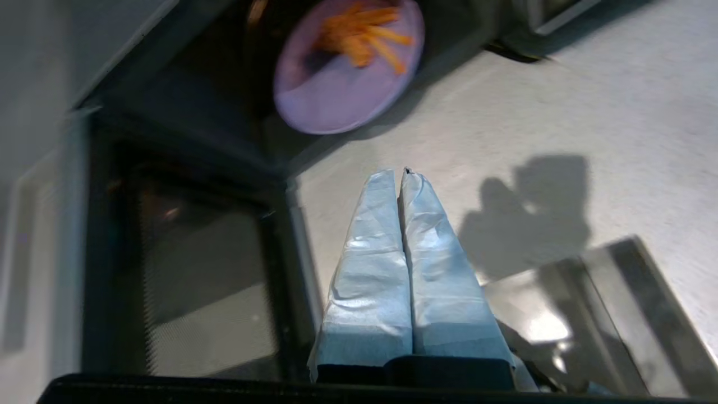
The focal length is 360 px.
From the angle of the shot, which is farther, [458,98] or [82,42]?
[458,98]

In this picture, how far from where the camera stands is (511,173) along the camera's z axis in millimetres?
391

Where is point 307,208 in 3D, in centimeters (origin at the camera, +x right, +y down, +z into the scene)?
(-7.5, 0.7, 51.6)

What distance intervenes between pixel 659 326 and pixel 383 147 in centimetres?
33.7

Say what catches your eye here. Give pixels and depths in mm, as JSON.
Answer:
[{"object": "plate", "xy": [348, 73], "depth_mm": 455}]

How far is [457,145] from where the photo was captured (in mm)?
427

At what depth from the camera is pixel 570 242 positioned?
0.350m

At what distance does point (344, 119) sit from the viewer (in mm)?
427

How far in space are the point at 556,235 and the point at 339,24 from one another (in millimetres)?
354

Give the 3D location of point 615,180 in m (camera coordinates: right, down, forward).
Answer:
(0.247, -0.022, 0.342)

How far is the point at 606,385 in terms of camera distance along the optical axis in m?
0.319

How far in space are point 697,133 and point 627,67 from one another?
0.297 feet

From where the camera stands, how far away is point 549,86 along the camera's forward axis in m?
0.389

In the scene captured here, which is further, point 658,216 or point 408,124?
point 408,124

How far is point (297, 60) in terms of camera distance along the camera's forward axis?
477 millimetres

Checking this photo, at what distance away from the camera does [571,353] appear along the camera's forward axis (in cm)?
33.7

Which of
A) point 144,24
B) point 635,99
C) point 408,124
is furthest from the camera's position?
point 408,124

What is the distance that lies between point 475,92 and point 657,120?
18.1 cm
